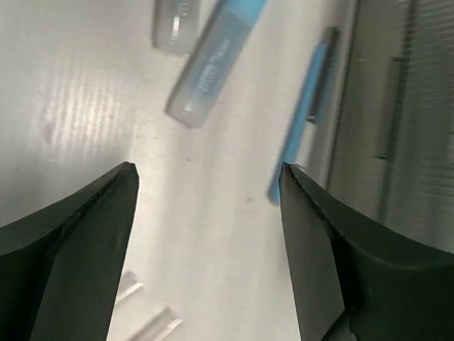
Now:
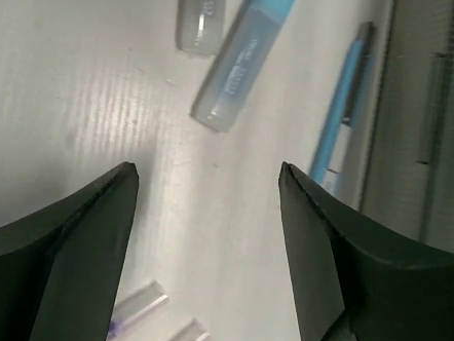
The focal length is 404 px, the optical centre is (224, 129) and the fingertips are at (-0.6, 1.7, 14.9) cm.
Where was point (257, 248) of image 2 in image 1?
[228, 238]
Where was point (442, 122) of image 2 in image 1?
[397, 121]
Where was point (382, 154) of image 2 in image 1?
[344, 150]
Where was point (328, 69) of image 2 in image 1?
[295, 70]
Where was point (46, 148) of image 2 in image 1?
[24, 141]
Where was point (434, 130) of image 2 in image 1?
[391, 128]
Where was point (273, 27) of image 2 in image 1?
[244, 29]
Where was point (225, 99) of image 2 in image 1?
[199, 97]
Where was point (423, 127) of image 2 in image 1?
[381, 125]
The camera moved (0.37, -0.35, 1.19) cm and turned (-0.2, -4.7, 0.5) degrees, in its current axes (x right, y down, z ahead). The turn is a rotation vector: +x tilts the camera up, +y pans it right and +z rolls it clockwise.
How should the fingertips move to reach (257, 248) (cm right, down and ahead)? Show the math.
Match in image 1: (228, 238)
Lens distortion: small
Corrected for the turn = (228, 238) rotated by (0.2, 4.7, -0.5) degrees = (262, 237)
Disparity in y = 237 − 248 = -11 px
Pixels from centre = 237 − 129 = 108 px
Depth = (focal length × move down − pixels from centre × move ahead) / disparity = (404 × (-0.35) − 108 × 1.19) / (-11) = (-141.4 − 128.52) / (-11) = -269.92 / (-11) = 24.5 cm
Right of the camera = (x − centre x) × depth / focal length = (257 − 224) × 24.5 / 404 = 2.0 cm
Down from the camera = (y − centre y) × depth / focal length = (248 − 129) × 24.5 / 404 = 7.2 cm
From the fingertips = (right, down, depth) − fingertips = (2.0, 7.2, 24.5) − (-0.6, 1.7, 14.9) = (2.6, 5.5, 9.6) cm
Between the fingers? no
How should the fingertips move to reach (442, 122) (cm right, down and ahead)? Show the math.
Match in image 1: (397, 121)
Lens distortion: small
Corrected for the turn = (397, 121) rotated by (0.2, 4.7, -0.5) degrees = (438, 118)
Disparity in x = 438 − 442 = -4 px, too small to triangulate
Depth ≈ 23.9 cm
Right of the camera = (x − centre x) × depth / focal length = (442 − 224) × 23.9 / 404 = 12.9 cm
Down from the camera = (y − centre y) × depth / focal length = (122 − 129) × 23.9 / 404 = -0.4 cm
From the fingertips = (right, down, depth) − fingertips = (12.9, -0.4, 23.9) − (-0.6, 1.7, 14.9) = (13.5, -2.1, 9.0) cm
Between the fingers? no
